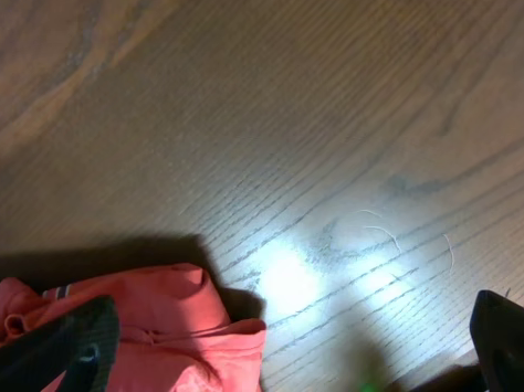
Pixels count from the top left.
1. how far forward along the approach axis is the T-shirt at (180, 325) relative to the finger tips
118 millimeters
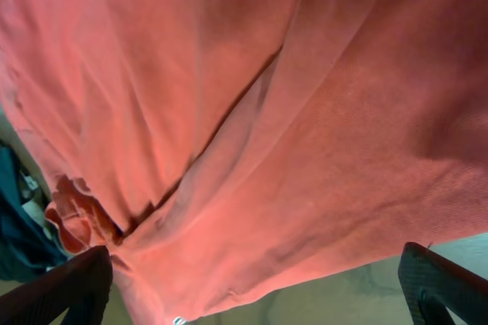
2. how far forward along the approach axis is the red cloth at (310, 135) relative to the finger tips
63 millimeters
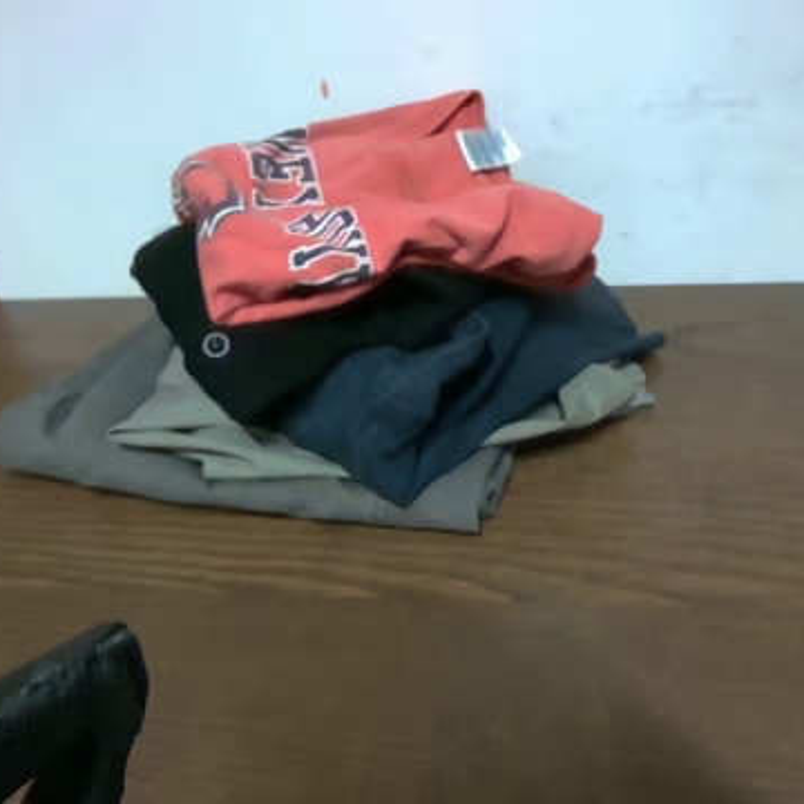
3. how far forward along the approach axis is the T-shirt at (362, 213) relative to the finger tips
314 millimeters
